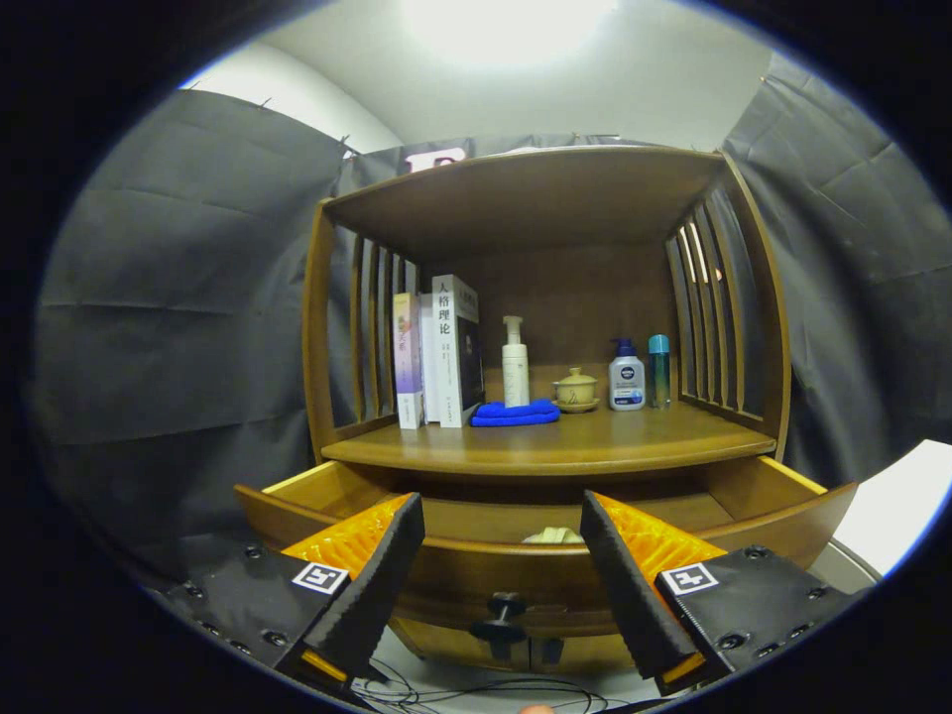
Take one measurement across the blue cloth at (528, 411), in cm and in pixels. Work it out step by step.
Real size ≈ 13.2 cm
Edge pixels: (473, 415), (559, 410)
Size in the image = √((559 - 473)² + (415 - 410)²) = 86 px
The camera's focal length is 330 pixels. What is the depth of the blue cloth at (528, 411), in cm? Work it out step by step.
Distance = focal length × real size / size in the image = 330 × 13.2 / 86 = 50.7 cm
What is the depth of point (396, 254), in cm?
56.4
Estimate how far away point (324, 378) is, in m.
0.37
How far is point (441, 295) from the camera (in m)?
0.49
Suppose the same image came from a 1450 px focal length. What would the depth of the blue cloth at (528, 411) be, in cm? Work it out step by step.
Distance = focal length × real size / size in the image = 1450 × 13.2 / 86 = 222.6 cm
